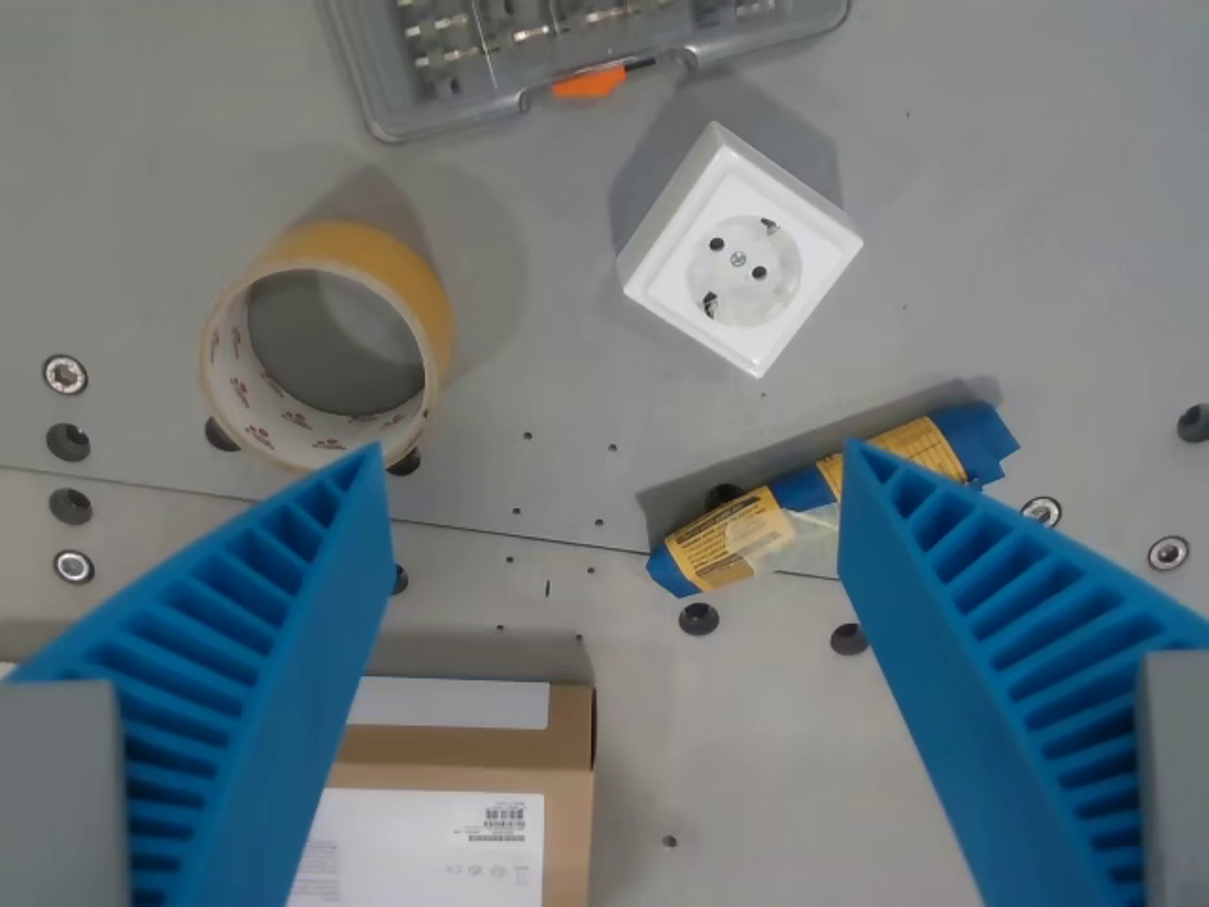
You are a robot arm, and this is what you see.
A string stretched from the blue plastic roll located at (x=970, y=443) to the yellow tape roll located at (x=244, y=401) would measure 28 cm.
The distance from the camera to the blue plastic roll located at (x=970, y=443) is 45 cm.
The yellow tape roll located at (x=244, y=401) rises 5 cm from the tabletop.
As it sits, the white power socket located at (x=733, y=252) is 5 cm tall.
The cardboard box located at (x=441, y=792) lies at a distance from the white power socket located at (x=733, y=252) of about 25 cm.
